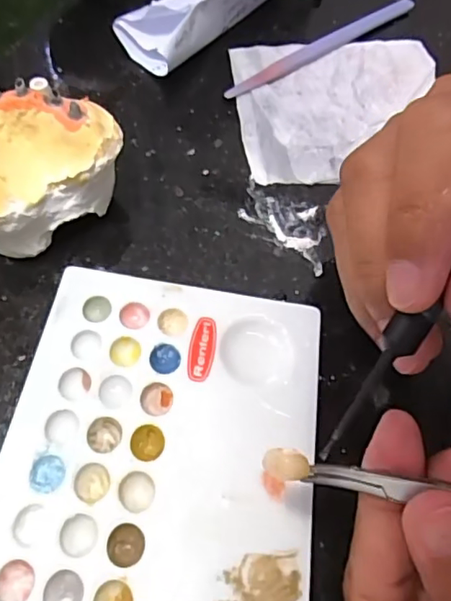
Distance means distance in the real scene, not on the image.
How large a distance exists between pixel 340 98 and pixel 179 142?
0.09 m

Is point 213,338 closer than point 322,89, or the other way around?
point 213,338

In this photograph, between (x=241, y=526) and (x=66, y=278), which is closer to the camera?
(x=241, y=526)

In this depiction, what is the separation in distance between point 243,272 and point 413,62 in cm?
16.2

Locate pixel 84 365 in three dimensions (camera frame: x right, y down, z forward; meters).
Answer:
(-0.047, 0.021, 0.182)

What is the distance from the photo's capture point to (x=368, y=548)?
0.494 feet

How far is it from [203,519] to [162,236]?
10.6 cm

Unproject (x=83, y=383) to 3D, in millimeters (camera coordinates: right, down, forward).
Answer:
(-47, 26, 180)

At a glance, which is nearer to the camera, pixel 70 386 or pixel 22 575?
pixel 22 575

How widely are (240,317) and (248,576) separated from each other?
0.08 m

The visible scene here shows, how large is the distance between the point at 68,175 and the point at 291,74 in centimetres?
14.1

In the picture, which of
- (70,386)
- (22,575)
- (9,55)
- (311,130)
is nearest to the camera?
(22,575)

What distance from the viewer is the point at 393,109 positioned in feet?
0.88

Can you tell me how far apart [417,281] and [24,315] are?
5.44 inches

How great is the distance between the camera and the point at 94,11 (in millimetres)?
322

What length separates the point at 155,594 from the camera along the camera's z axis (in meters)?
0.15

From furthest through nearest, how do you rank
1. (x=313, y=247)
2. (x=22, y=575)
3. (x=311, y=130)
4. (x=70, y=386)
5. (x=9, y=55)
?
(x=9, y=55) → (x=311, y=130) → (x=313, y=247) → (x=70, y=386) → (x=22, y=575)

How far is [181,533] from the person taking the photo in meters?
0.16

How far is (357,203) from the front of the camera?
144 millimetres

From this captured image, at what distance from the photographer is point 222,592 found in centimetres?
15.6

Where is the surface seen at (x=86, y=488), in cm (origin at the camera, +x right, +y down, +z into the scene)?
(-4.2, 5.4, 16.8)

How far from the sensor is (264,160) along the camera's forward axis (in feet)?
0.80

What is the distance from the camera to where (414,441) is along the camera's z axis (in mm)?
152
